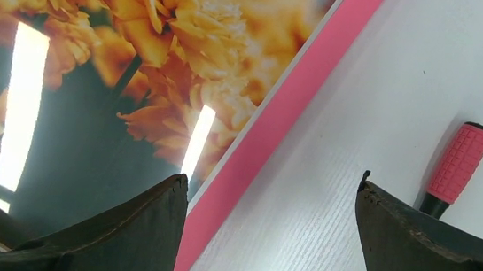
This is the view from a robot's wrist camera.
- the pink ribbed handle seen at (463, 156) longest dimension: 56mm.
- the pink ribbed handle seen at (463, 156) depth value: 225mm.
